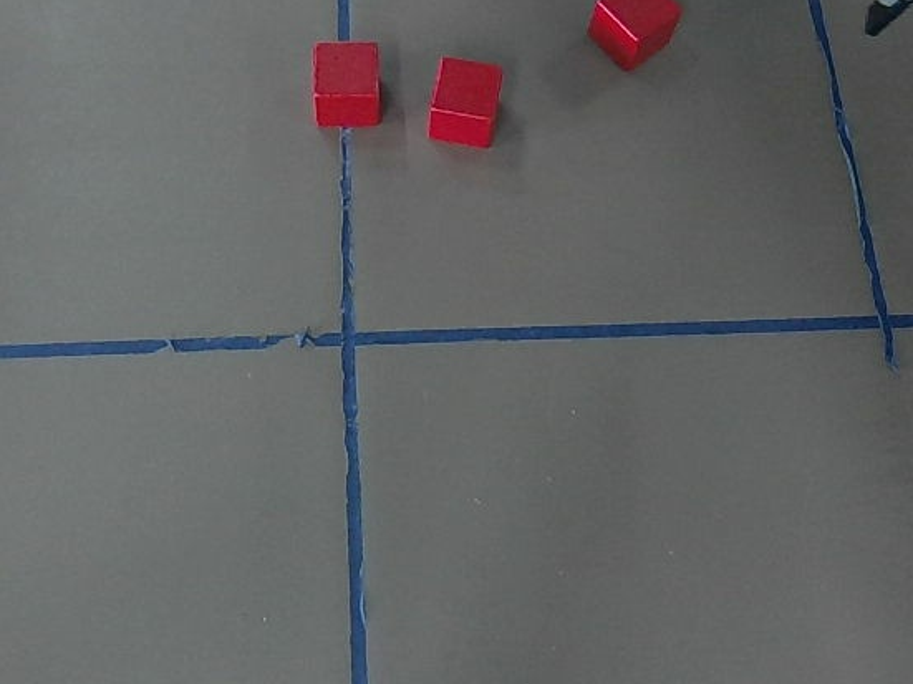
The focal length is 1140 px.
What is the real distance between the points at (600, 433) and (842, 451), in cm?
17.3
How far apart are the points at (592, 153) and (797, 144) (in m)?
0.167
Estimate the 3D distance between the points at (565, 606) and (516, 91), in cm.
39.3
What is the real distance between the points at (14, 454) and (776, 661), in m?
0.533
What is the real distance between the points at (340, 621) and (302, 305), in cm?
22.3
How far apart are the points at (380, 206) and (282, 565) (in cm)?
27.2
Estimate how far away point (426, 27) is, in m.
0.947
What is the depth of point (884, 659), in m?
0.753
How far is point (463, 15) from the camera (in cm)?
95.5
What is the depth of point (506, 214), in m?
0.882
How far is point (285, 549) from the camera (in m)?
0.774
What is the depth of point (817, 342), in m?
0.846
